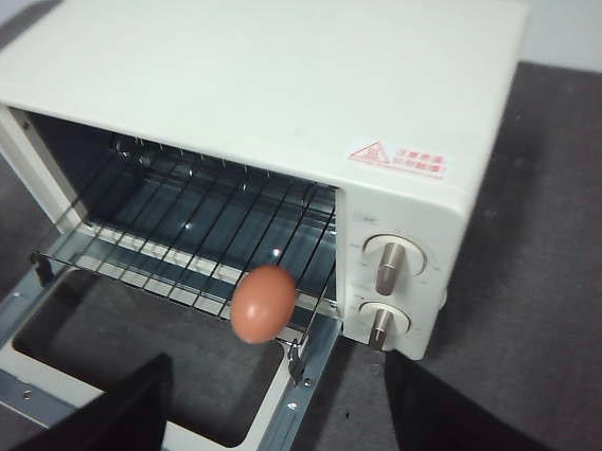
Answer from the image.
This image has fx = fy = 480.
Work out where to send the fingers, relative to themselves, to reach the oven.
left 49 mm, up 31 mm, forward 180 mm
With respect to the gripper, is the warning sticker located on the left or on the right?
right
Quick check: fingertips to the warning sticker, along the approach axis, how far?
155 mm
Determine if the end effector, advanced 100 mm along its pointing direction, would still be short of the egg. True or false?
true
If the jaws kept going straight ahead, would they pass within 49 mm of the egg? True or false?
false
